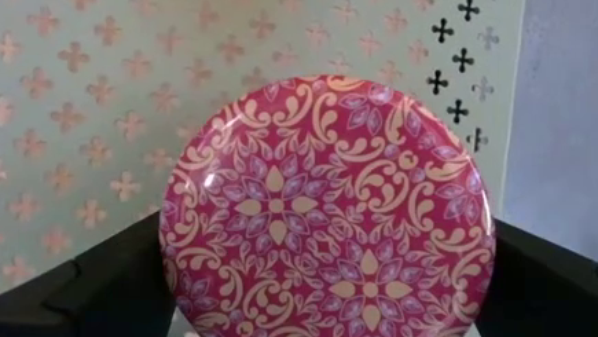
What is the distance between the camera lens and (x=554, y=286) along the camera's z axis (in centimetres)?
7.3

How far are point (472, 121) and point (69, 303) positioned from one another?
12.4 centimetres

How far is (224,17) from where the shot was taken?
120 millimetres

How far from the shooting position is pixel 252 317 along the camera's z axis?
3.09 inches

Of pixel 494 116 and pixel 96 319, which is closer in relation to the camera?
pixel 96 319

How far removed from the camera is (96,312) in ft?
0.208

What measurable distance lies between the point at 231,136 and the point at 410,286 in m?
0.039

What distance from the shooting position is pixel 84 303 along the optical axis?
0.061 metres

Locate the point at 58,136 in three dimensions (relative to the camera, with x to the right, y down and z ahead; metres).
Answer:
(-0.061, -0.008, 0.110)

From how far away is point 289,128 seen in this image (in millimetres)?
76

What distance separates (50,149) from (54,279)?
55 mm

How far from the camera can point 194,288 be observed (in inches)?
3.12

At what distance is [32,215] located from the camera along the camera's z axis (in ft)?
0.360

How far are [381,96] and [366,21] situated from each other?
0.064m

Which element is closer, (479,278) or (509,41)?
(479,278)

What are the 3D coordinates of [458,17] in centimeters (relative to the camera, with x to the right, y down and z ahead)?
(5.0, -4.7, 13.9)

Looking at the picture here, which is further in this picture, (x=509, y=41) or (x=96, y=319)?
(x=509, y=41)
